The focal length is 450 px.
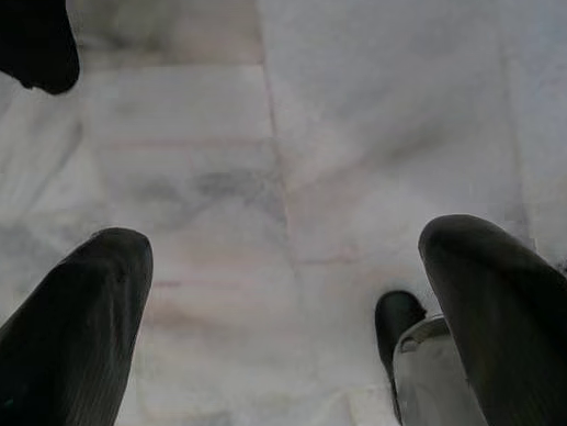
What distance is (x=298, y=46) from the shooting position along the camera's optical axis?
65.4 cm

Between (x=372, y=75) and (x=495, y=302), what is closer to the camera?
(x=495, y=302)

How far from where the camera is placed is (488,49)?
625 millimetres

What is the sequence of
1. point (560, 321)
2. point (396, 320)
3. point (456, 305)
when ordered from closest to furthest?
point (560, 321), point (456, 305), point (396, 320)

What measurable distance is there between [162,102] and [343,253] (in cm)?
35.3

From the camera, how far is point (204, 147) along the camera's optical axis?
0.669 metres

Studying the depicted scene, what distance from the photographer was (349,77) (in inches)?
25.34

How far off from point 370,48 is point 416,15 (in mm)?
76

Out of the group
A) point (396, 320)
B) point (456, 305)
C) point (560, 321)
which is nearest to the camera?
point (560, 321)

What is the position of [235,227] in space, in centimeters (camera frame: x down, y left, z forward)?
(2.3, 7.2, 66.0)

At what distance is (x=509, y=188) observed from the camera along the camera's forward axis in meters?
0.618

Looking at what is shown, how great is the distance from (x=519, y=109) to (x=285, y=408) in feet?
1.732

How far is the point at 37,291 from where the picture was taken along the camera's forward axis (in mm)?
68

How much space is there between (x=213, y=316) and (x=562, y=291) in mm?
634

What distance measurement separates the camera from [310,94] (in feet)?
2.133

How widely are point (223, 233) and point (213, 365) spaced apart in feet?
0.649

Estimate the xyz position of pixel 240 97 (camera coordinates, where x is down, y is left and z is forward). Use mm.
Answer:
(-170, 64, 663)

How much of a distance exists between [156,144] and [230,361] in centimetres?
34.6

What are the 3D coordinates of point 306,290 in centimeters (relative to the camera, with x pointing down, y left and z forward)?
(11.2, -3.2, 64.5)

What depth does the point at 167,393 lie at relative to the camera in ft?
2.213

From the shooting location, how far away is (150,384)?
679 millimetres

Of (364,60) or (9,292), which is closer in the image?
(364,60)
